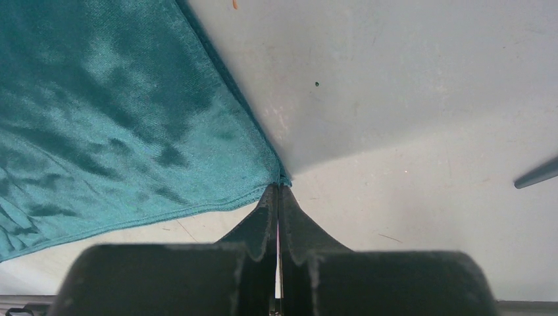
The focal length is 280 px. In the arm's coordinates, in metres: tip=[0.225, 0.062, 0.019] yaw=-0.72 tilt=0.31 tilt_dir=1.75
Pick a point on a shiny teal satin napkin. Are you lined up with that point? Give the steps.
Shiny teal satin napkin: pixel (136, 148)
Where the gripper would land: (282, 179)
Gap right in the image ~ -0.087 m
Gap up in the image ~ 0.007 m
Image right, in the arm's axes = (cos(yaw), sin(yaw)) = (cos(-0.72), sin(-0.72)) = (0.752, -0.659)
Image up, in the arm's axes = (-sin(yaw), cos(yaw)) = (0.659, 0.752)
Move = gap right * image right + gap up * image up = -0.087 * (0.752, -0.659) + 0.007 * (0.659, 0.752) = (-0.061, 0.063) m
New position = tip + move = (0.225, 0.062) + (-0.061, 0.063) = (0.164, 0.125) m
Length of the move = sqrt((-0.061)**2 + 0.063**2) = 0.088 m
Lined up (within 0.02 m)? 0.088 >= 0.02, so no
